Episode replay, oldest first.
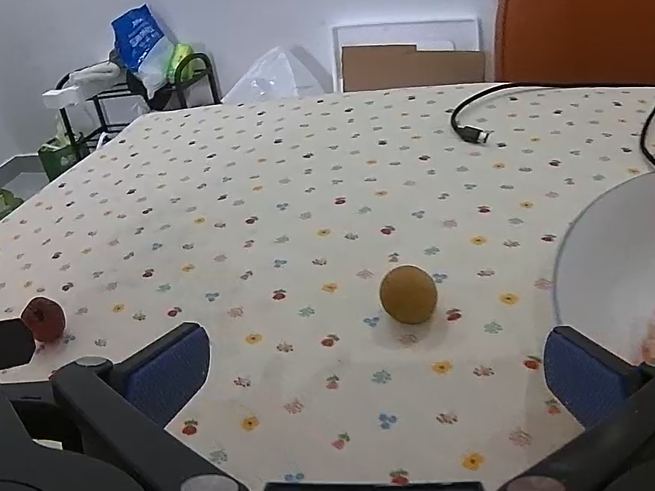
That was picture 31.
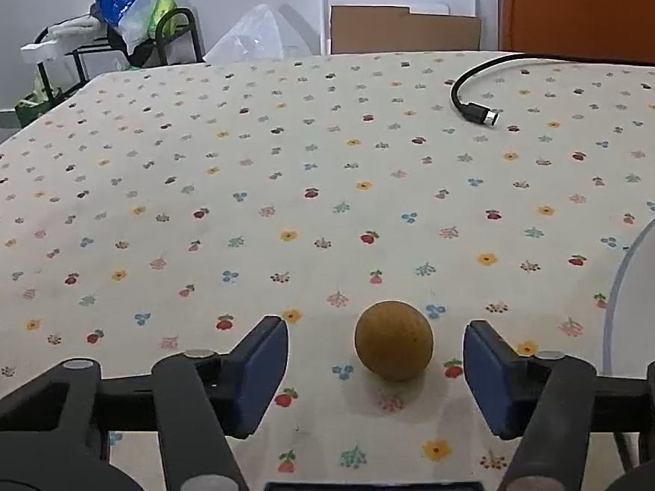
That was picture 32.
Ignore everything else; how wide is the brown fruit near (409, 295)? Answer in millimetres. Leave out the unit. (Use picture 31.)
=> 26
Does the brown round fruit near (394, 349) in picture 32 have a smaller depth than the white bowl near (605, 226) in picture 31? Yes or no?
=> Yes
